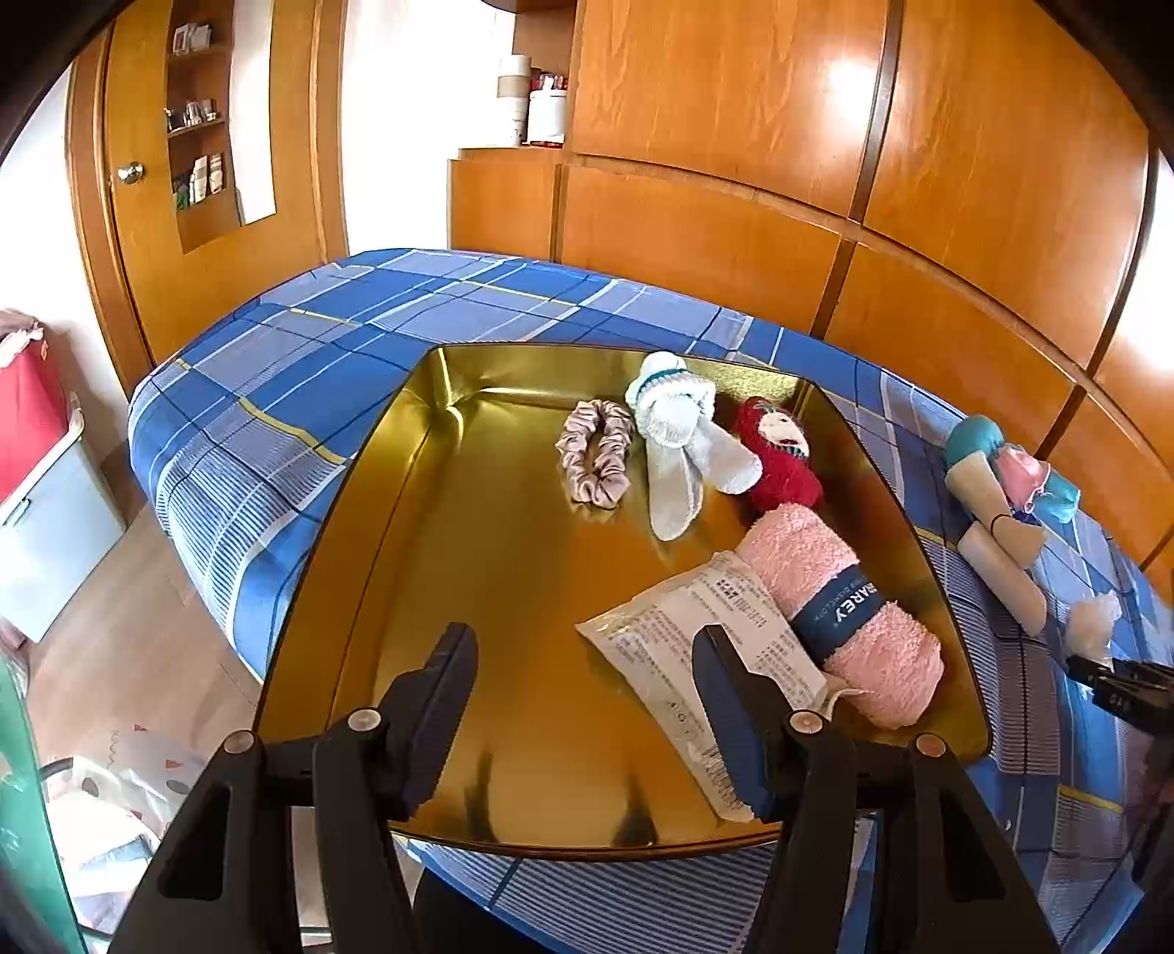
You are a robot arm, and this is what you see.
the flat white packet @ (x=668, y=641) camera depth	17.5 centimeters
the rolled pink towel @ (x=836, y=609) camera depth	17.3 centimeters
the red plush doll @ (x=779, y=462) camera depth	24.4 centimeters
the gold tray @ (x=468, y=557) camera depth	22.2 centimeters
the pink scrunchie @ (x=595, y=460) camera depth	24.8 centimeters
